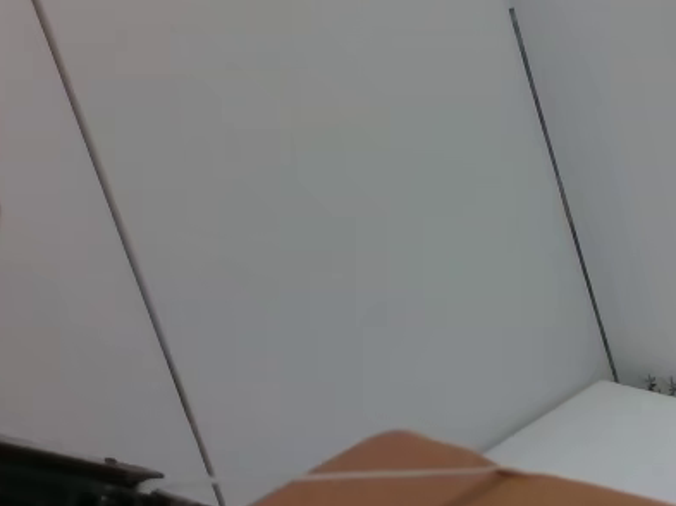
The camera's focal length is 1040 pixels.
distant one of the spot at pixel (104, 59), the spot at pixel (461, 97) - The spot at pixel (461, 97).
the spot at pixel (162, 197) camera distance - 834 millimeters.
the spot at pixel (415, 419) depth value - 969 millimeters.
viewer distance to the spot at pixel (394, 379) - 954 millimeters.
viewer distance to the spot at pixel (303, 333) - 907 millimeters.
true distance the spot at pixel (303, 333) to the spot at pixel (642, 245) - 312 millimeters.
